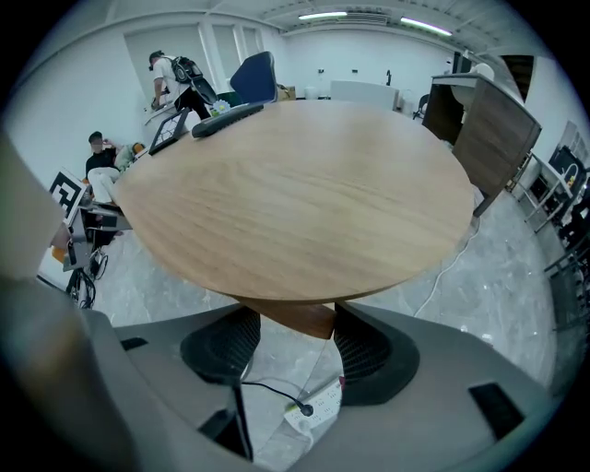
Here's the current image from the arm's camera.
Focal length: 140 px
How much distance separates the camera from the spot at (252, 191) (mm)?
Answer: 70 millimetres
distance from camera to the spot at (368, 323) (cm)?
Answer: 5.5 centimetres
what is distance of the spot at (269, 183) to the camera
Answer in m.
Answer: 0.072 metres
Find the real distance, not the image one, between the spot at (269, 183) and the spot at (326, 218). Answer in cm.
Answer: 3.9 centimetres
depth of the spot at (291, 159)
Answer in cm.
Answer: 8.3 centimetres
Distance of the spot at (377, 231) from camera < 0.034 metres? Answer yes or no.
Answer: no
